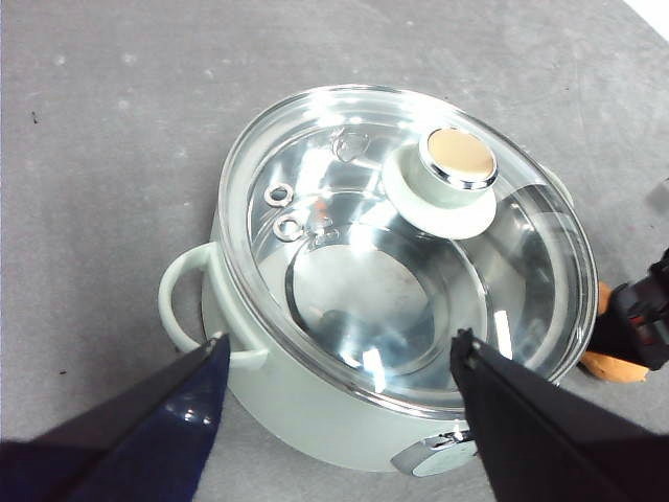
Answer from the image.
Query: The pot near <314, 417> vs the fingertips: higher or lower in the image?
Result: lower
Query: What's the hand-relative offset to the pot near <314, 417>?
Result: left: 1.6 cm, down: 10.5 cm and forward: 9.8 cm
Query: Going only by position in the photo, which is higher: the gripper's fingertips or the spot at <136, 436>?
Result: the gripper's fingertips
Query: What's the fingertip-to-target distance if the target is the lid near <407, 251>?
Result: 29.2 cm
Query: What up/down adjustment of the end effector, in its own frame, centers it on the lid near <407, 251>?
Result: down: 7.4 cm
